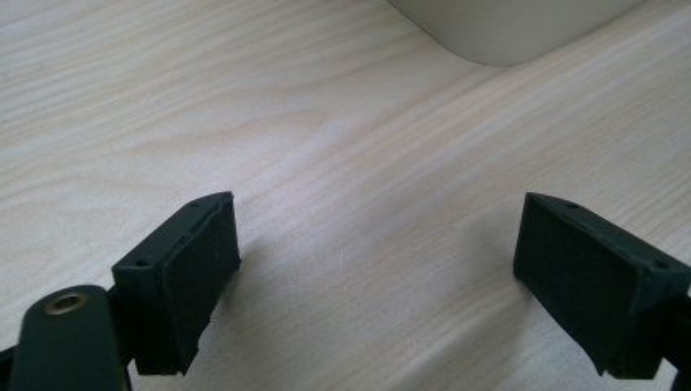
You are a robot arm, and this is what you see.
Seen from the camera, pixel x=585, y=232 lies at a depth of 0.07 metres.
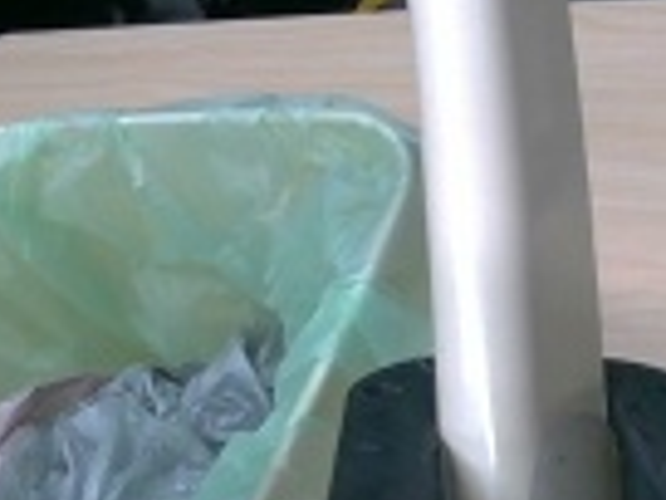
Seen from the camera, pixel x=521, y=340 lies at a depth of 0.09 metres.
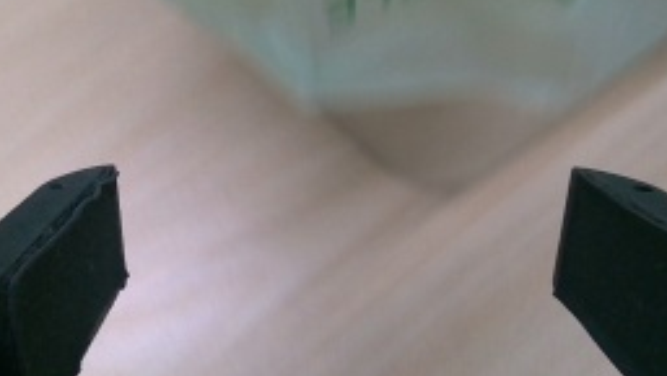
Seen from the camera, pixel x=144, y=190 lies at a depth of 0.21 metres.
